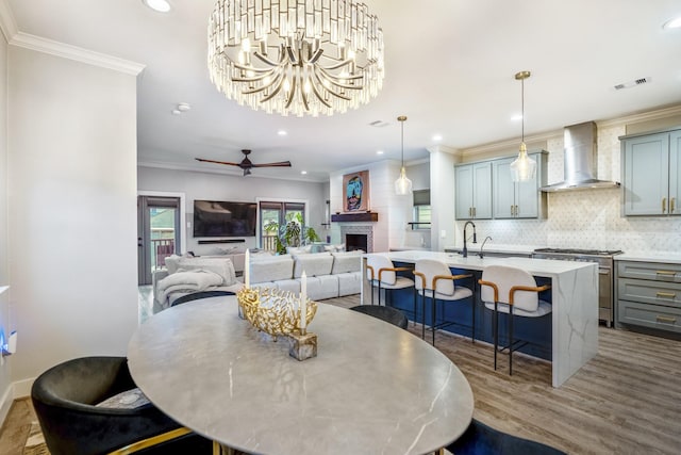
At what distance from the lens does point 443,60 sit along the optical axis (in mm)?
2777

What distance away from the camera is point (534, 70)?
2943 millimetres

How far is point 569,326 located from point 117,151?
4076mm

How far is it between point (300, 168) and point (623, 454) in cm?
738

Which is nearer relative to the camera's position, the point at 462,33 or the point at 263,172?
the point at 462,33

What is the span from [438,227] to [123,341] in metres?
4.77

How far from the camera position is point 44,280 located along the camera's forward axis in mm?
2436

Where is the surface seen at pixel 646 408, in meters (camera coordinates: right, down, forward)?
(2.12, 1.26, 2.23)

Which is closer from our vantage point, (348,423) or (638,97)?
(348,423)

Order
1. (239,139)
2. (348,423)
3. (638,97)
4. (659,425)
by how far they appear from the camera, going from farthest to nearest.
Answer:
(239,139)
(638,97)
(659,425)
(348,423)

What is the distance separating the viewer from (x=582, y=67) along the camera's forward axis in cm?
289

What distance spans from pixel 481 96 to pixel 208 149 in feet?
15.4

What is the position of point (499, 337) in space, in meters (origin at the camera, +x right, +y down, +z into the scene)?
(1.62, 1.12, 3.29)

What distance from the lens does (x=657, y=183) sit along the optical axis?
3848 millimetres

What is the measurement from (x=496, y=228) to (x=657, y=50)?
3327 millimetres

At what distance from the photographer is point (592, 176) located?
169 inches

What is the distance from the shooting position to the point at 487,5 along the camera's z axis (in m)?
2.10

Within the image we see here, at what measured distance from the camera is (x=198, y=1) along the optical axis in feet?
6.66

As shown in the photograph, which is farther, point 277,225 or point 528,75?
point 277,225

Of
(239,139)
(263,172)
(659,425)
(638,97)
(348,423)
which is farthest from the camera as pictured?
(263,172)

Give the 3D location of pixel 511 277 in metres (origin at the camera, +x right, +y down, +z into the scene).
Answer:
(1.41, 0.41, 2.66)

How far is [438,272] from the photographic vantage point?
10.5 ft

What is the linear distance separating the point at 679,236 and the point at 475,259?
265 cm
